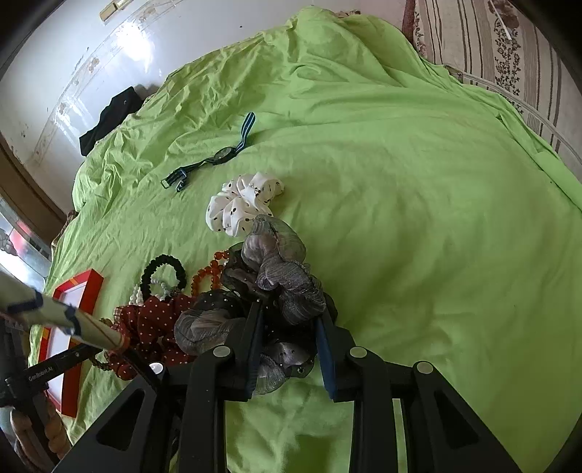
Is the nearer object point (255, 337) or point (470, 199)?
point (255, 337)

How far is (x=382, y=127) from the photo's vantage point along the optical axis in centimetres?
22.2

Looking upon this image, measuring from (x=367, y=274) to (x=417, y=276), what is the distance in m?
0.036

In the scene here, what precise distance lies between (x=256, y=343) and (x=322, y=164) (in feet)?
0.673

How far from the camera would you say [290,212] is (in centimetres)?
20.6

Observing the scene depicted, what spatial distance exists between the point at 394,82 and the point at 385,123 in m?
0.129

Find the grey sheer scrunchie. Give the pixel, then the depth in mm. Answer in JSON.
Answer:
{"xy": [276, 275], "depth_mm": 115}

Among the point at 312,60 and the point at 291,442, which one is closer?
the point at 291,442

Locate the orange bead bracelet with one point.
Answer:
[210, 271]

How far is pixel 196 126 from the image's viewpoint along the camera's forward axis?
1.319ft

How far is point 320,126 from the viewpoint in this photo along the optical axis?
27.4 centimetres

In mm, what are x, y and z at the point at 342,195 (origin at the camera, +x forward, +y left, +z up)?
(196, -51, 51)

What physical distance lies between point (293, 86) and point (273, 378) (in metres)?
0.401

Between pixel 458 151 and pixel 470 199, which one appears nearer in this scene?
pixel 470 199

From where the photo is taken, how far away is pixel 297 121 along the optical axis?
0.309 m

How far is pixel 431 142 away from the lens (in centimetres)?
18.2

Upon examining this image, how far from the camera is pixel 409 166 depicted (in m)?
0.184

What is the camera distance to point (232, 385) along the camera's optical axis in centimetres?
6.2

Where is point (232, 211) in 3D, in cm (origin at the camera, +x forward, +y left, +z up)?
(19.8, 5.0, 3.6)

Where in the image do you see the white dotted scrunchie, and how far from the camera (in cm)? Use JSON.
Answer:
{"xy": [243, 202], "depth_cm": 19.8}
